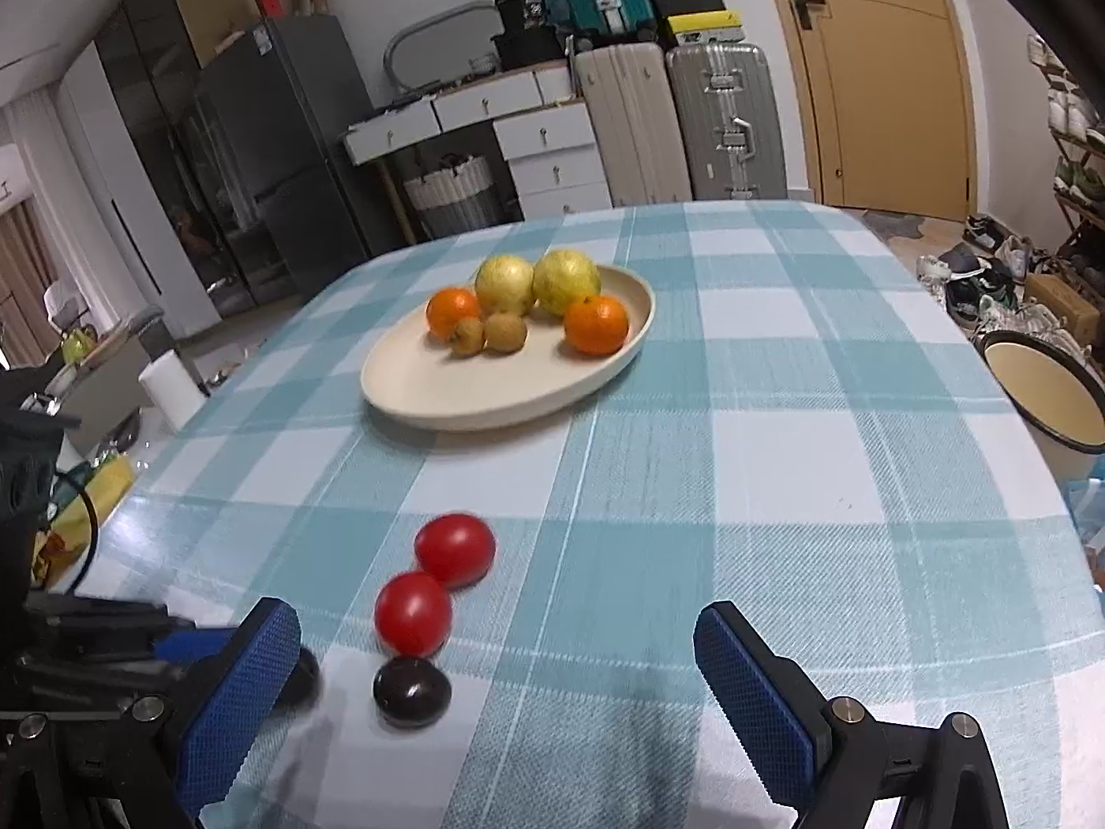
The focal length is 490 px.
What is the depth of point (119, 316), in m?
2.437
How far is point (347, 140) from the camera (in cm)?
154.0
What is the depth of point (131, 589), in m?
0.269
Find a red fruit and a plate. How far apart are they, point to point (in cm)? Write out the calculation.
Red fruit: at (454, 548), depth ~ 18.1 cm
Plate: at (414, 380), depth ~ 32.9 cm
Difference in the image plane ~ 10.1 cm
Depth difference = 32.9 - 18.1 = 14.8 cm
Total distance = sqrt(difference in the image plane**2 + depth difference**2) = sqrt(10.1**2 + 14.8**2) = 17.9 cm
